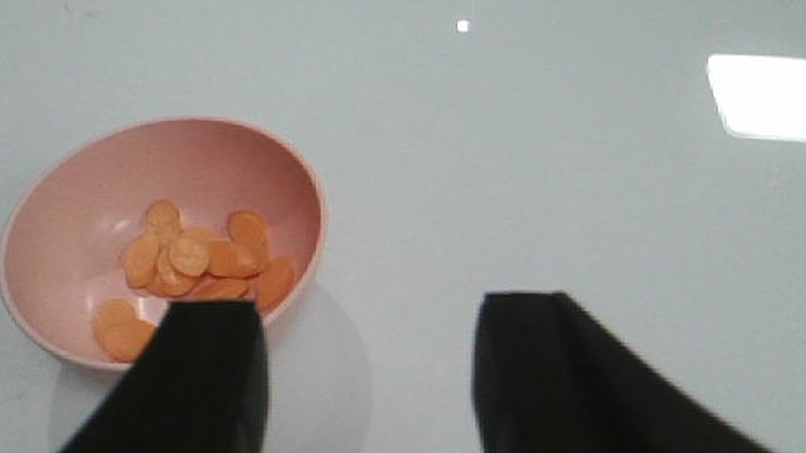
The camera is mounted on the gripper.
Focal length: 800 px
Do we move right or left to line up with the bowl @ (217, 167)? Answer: left
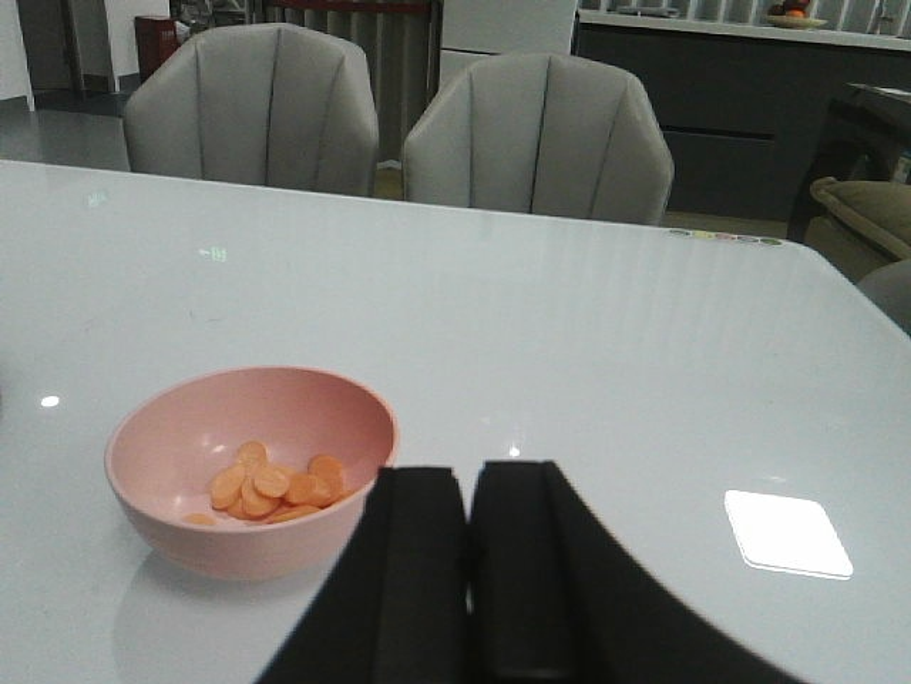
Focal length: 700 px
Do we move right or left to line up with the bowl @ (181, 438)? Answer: left
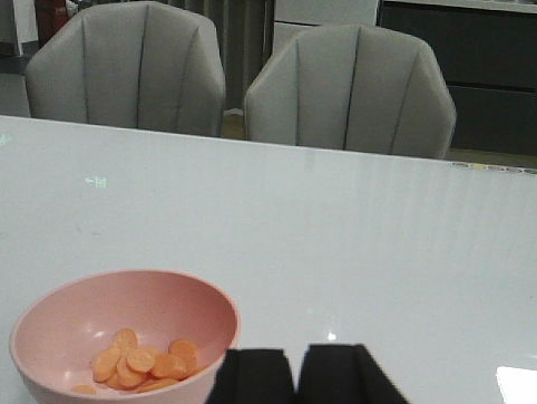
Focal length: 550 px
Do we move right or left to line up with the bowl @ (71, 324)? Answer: left
